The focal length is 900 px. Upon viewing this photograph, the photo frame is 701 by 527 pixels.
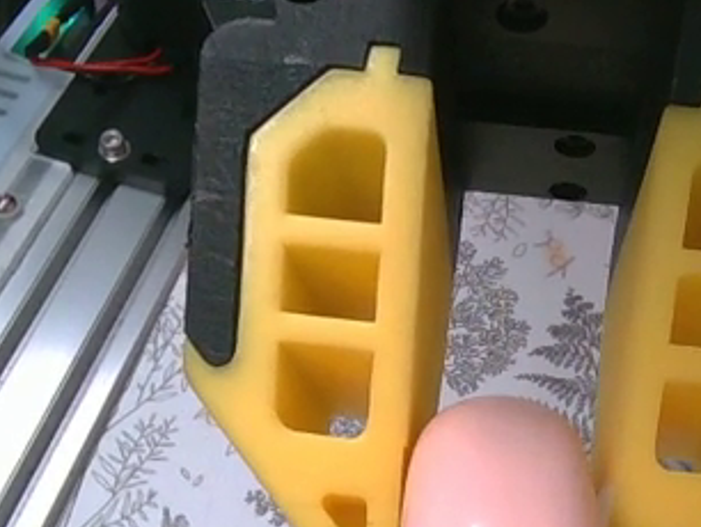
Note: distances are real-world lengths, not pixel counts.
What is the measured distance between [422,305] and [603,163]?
0.175ft

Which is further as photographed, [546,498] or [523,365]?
[523,365]

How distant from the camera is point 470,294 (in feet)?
1.249

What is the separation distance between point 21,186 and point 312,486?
1.106ft

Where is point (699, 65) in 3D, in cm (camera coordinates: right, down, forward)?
(3.8, -2.2, 9.5)

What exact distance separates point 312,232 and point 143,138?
0.326 metres

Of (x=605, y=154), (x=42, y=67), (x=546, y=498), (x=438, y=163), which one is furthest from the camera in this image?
(x=42, y=67)

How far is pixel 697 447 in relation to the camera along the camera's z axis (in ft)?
0.330

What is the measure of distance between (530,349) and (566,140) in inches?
9.30

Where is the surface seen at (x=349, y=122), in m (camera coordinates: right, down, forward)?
(0.000, -0.015, 0.101)

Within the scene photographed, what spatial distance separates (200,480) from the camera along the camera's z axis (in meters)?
0.329

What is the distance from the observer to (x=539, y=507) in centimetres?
8.1

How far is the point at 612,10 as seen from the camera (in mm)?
115

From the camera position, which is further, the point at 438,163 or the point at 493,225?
the point at 493,225

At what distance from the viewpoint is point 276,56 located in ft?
0.344

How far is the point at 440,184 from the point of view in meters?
0.106

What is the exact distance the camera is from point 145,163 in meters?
0.405

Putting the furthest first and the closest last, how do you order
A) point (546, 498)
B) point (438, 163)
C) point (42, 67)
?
point (42, 67) > point (438, 163) > point (546, 498)

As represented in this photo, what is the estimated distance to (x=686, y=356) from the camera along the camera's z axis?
9.1 cm

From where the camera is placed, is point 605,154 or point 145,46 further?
point 145,46

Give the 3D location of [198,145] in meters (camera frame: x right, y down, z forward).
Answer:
(-0.017, -0.013, 0.105)

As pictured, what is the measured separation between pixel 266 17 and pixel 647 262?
0.053 meters
